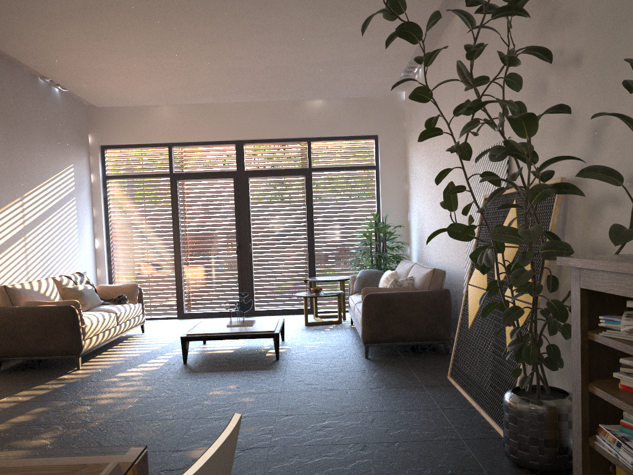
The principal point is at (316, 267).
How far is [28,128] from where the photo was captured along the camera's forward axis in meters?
6.96

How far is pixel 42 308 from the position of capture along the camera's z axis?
5.66 meters

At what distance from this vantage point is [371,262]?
27.5ft

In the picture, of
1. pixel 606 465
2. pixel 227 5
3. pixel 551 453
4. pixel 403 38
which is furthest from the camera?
pixel 227 5

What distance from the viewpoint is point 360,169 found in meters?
9.04

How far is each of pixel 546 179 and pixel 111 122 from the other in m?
7.70

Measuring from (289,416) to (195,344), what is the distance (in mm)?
3153

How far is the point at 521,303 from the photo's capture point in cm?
354

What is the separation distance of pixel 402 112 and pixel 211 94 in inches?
120

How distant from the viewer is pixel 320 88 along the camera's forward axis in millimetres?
7884

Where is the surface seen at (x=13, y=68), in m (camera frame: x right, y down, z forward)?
(-3.69, -2.42, 6.66)

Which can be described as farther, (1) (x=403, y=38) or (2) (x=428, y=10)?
(2) (x=428, y=10)

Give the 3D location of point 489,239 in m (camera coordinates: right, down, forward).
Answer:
(1.40, -0.23, 4.42)

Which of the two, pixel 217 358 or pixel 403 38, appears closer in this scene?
pixel 403 38

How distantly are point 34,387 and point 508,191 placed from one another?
4.50 metres

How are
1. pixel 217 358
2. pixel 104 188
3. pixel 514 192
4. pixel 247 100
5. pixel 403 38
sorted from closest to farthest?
pixel 403 38 → pixel 514 192 → pixel 217 358 → pixel 247 100 → pixel 104 188

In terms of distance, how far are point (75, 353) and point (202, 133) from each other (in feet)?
14.6

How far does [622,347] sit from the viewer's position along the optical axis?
2122mm

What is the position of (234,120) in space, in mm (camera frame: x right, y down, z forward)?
(-1326, -2373, 8858)

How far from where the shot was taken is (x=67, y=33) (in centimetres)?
549

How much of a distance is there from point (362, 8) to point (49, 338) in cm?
452

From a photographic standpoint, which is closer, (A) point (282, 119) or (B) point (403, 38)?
(B) point (403, 38)

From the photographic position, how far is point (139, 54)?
6.19 meters
